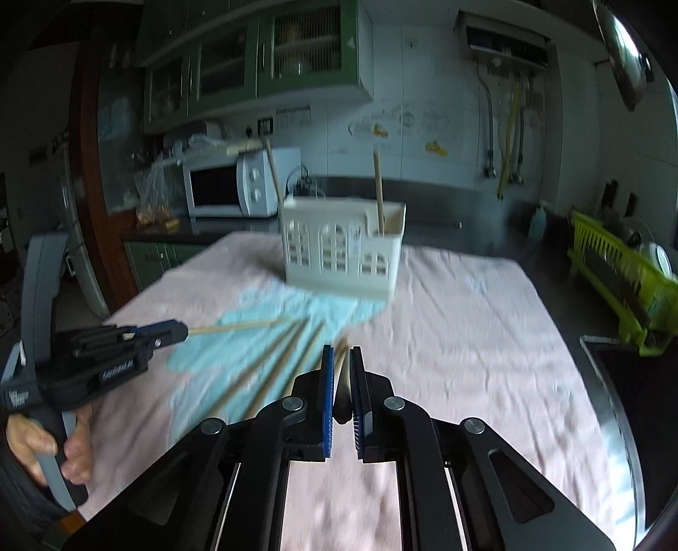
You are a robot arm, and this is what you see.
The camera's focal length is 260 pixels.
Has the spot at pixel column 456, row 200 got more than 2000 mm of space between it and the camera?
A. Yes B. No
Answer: B.
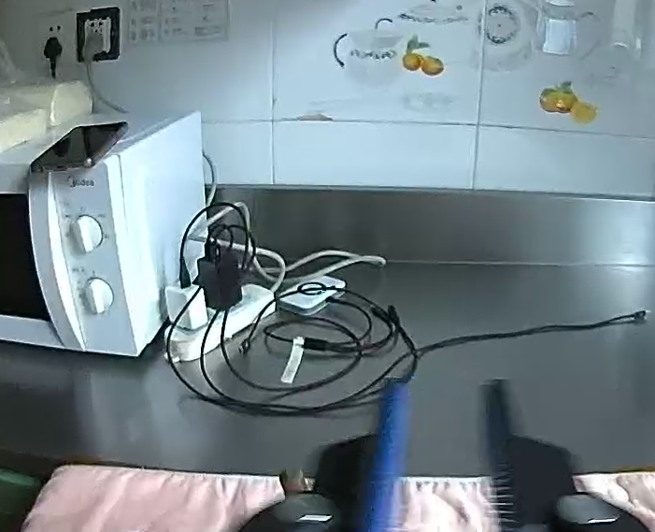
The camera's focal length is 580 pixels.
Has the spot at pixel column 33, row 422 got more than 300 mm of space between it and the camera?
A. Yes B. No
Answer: A.
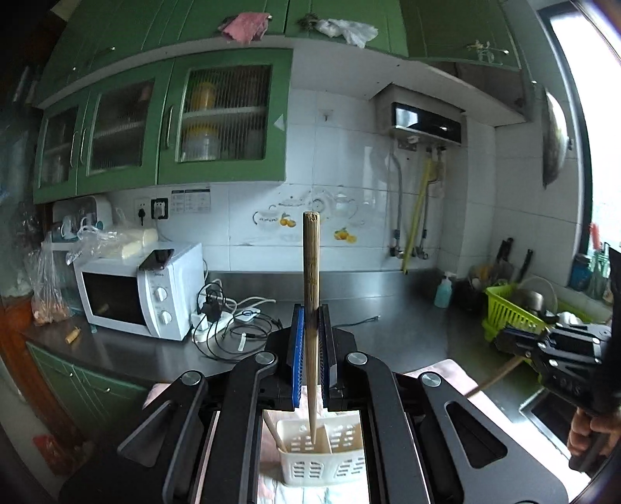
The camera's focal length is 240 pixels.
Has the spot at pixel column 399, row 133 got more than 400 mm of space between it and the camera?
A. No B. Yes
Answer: B.
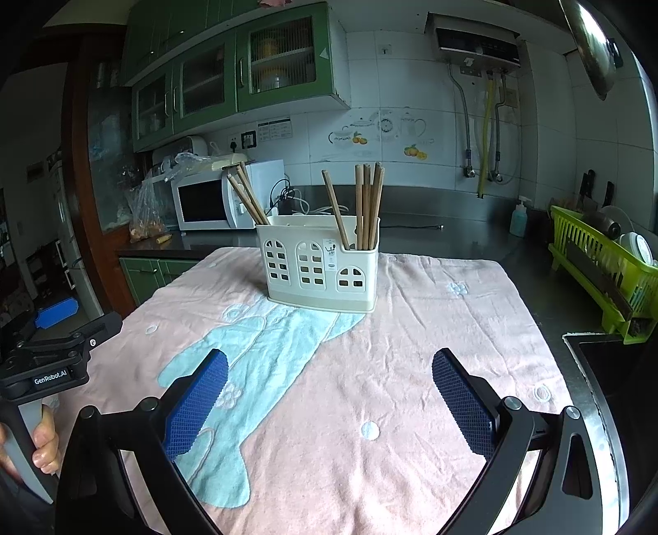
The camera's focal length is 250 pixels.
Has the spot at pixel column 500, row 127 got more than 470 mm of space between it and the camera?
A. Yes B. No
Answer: A.
